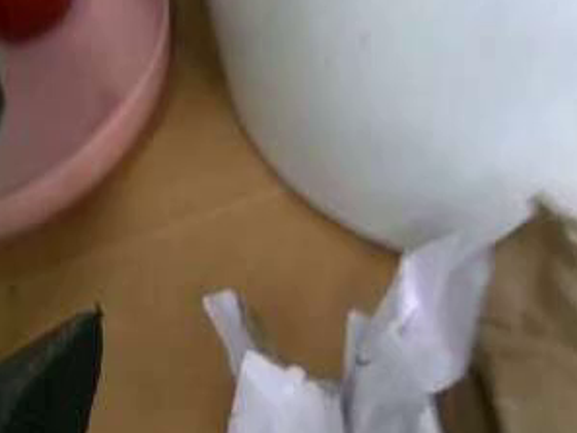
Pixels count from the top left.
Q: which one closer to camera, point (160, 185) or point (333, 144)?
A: point (333, 144)
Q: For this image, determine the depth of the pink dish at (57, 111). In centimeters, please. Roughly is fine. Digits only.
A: 38
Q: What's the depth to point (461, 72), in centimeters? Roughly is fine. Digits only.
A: 23
